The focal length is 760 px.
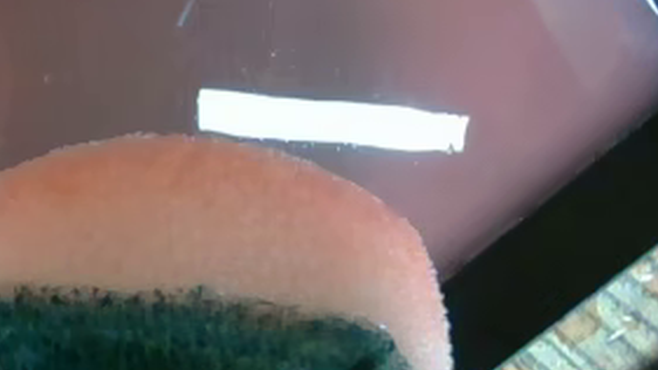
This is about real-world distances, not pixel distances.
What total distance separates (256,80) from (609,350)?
14.7 centimetres

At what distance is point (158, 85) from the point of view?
7.81 inches

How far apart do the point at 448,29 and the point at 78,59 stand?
10.0cm

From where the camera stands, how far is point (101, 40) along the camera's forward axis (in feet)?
0.627

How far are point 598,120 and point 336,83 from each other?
0.077 m

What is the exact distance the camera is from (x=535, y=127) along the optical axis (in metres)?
0.231

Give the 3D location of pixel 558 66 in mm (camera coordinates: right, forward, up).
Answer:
(61, 228, 33)

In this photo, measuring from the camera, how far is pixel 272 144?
212mm

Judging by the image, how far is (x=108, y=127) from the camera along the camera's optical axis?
19.8cm

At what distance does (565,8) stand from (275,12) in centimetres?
8.0

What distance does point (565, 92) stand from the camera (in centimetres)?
23.0

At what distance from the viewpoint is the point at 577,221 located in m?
0.229

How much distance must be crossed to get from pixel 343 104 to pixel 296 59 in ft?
0.060

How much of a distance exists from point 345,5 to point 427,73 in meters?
0.030

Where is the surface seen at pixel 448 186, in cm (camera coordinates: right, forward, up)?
(3.3, 22.9, 0.0)

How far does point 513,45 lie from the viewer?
223 mm

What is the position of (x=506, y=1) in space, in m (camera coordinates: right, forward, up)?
(0.046, 0.219, 0.049)

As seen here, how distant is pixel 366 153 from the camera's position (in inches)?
8.66
